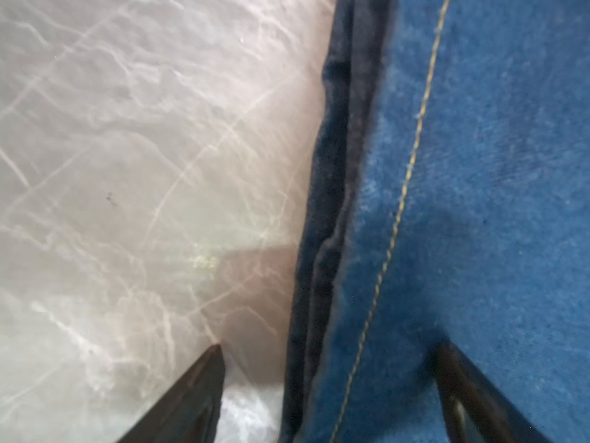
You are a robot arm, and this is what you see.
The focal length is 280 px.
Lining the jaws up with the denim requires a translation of 2.8 in right and 1.3 in up.
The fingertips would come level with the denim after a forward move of 0.4 in.
